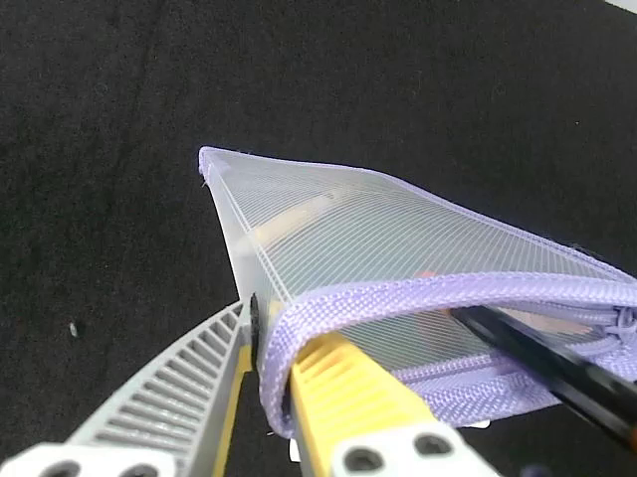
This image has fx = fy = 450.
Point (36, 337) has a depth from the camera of 244 millimetres.
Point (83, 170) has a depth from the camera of 262 millimetres.
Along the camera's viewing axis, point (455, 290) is 114 millimetres out.
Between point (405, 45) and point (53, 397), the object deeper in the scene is point (405, 45).
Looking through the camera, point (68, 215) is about 257 millimetres away.
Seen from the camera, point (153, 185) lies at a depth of 267 millimetres.
